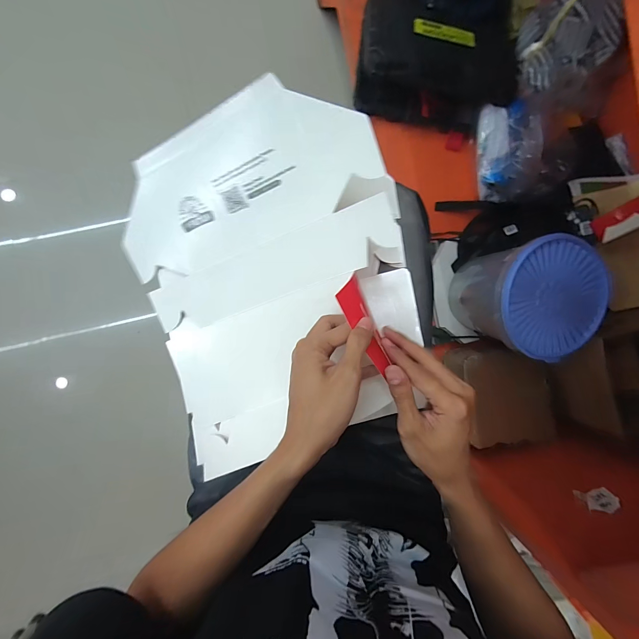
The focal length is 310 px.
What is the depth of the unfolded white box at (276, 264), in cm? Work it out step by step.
Edges: (169, 138), (271, 452)
True span ~ 33.6 cm
Apparent span = sqrt((271 - 169)**2 + (452 - 138)**2) = 330 px
Distance from the camera = focal length * true span / apparent span = 310 * 33.6 / 330 = 31.6 cm
